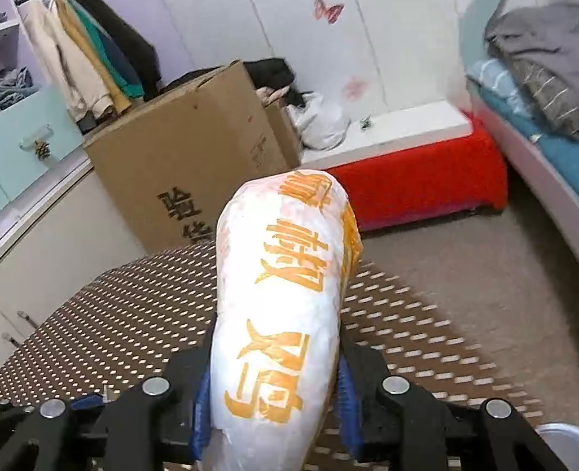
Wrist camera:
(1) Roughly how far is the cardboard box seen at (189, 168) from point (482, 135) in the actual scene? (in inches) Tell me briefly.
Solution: Estimated: 38.5 inches.
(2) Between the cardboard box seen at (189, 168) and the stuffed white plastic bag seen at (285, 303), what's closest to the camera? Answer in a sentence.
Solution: The nearer one is the stuffed white plastic bag.
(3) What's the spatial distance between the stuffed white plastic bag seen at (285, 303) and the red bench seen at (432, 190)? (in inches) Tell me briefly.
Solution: Somewhere around 48.5 inches.
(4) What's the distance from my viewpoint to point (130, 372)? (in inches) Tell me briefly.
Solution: 10.1 inches.
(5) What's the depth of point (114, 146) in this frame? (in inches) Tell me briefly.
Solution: About 33.2 inches.
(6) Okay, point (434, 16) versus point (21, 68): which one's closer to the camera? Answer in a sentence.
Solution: I'd say point (21, 68).
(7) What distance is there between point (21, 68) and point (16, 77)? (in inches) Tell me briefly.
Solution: 2.1 inches or so.
